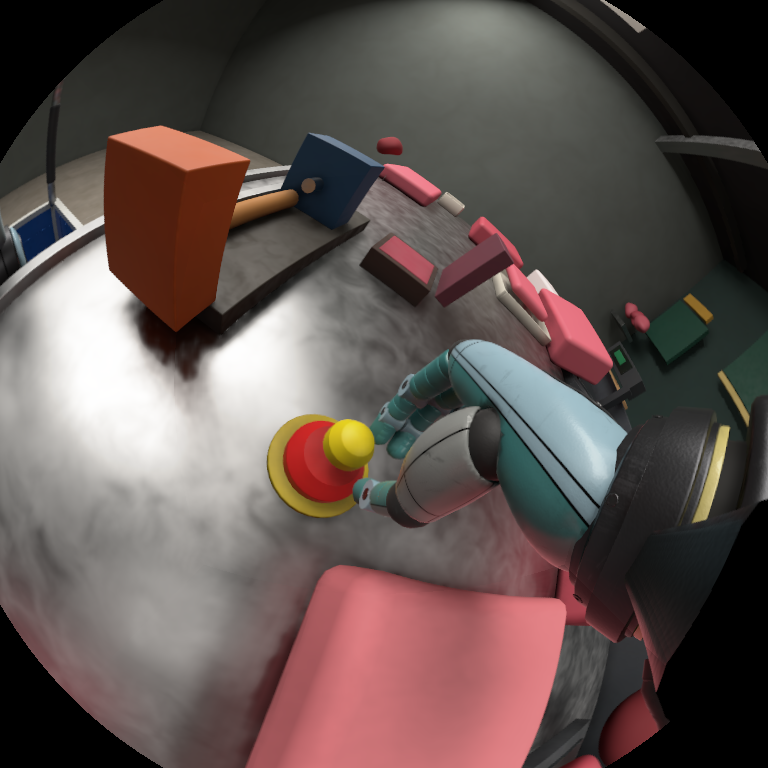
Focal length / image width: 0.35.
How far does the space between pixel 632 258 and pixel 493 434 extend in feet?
13.048

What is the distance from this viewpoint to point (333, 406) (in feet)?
0.988

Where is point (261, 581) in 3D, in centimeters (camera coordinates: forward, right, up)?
(16.7, -10.5, -16.9)

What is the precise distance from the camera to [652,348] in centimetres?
224.6

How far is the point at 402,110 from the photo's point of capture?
5.954ft

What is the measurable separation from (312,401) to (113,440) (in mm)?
217

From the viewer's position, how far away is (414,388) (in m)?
0.176

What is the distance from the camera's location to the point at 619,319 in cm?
237.0

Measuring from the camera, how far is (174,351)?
218mm

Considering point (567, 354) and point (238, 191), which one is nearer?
point (238, 191)

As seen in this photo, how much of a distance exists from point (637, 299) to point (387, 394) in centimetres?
412.5

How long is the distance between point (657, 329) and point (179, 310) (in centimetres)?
415.9

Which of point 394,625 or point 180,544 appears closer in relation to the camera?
point 394,625

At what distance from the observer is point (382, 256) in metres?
0.457

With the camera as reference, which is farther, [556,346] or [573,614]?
[556,346]

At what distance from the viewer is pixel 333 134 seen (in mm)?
2159

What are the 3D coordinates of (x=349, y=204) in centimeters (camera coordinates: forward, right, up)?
(40.2, -6.2, 32.2)

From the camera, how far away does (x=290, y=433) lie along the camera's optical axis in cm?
24.6

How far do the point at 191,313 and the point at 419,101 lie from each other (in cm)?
337.7

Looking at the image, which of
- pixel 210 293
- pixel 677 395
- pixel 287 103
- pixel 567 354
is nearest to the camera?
pixel 210 293

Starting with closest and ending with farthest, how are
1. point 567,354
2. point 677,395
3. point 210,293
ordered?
point 210,293
point 567,354
point 677,395

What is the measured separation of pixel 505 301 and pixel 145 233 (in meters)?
1.031

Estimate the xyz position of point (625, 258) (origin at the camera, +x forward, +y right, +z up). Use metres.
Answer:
(2.084, 3.010, 1.564)
